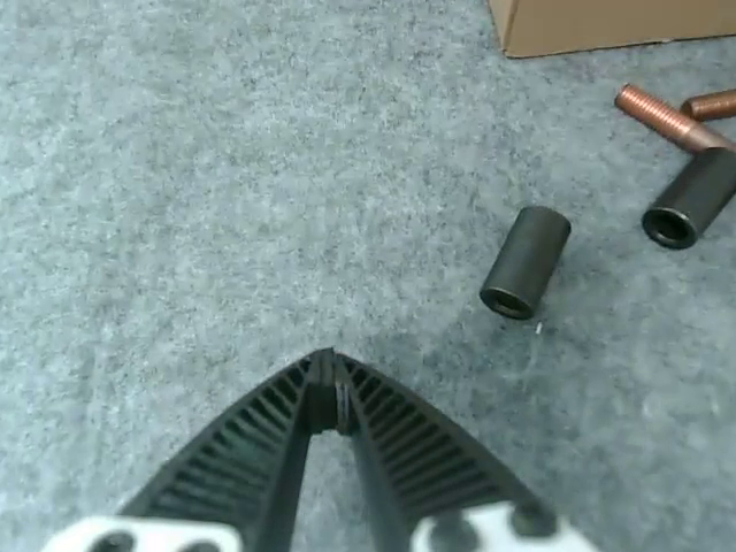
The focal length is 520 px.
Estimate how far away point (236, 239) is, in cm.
18.6
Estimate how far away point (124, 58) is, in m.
0.22
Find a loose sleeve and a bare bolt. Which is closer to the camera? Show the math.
Loose sleeve: pixel (527, 262), depth ≈ 16.1 cm
Bare bolt: pixel (667, 115), depth ≈ 19.0 cm
Comparison: 16.1 < 19.0
Closer: loose sleeve
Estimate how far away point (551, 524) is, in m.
0.07
